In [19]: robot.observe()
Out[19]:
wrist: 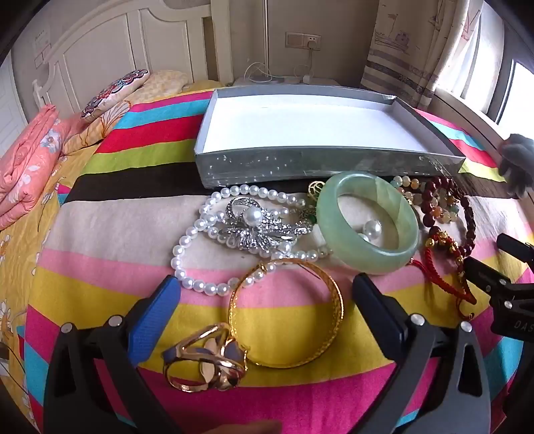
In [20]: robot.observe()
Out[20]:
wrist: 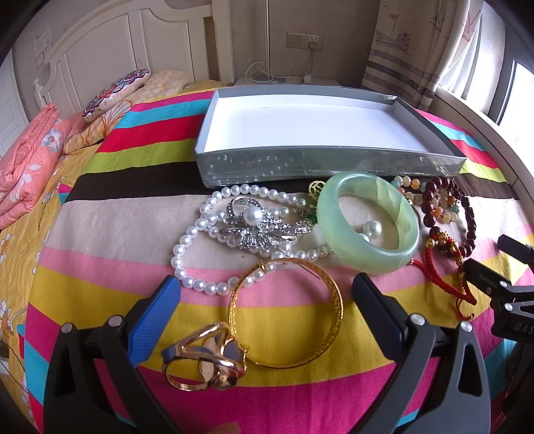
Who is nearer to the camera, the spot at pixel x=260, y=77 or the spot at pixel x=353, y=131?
spot at pixel x=353, y=131

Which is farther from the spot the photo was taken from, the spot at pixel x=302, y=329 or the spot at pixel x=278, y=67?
spot at pixel x=278, y=67

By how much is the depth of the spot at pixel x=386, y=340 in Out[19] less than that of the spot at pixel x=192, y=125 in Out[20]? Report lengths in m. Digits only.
0.166

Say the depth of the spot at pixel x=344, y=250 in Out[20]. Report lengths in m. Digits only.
0.109

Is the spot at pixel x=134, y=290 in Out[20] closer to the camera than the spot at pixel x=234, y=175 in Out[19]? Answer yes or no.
Yes.

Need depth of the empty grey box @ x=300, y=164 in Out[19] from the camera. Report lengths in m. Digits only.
0.145

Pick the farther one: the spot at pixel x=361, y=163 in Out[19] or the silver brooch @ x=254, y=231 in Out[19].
spot at pixel x=361, y=163 in Out[19]

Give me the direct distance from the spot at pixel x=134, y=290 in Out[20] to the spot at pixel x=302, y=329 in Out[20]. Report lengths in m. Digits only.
0.108

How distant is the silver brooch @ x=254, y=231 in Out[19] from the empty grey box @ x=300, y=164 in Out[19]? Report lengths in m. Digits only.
0.062

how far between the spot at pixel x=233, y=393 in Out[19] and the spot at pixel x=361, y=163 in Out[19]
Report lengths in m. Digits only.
0.180

